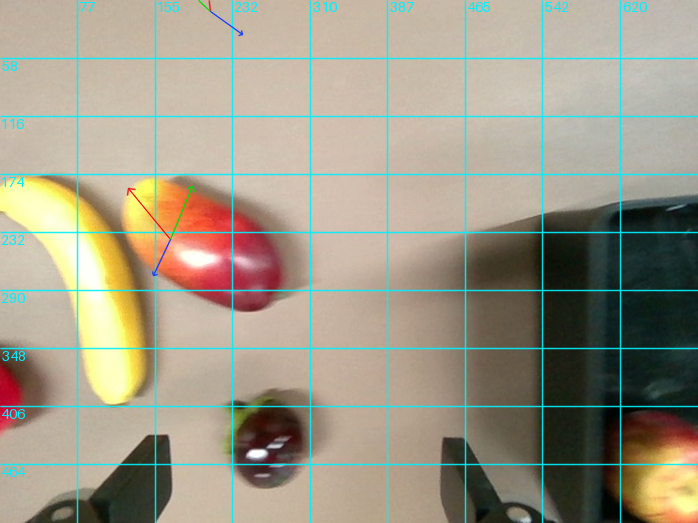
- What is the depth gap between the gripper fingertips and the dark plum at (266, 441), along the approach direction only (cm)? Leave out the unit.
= 15.5
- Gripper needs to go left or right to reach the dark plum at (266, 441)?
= left
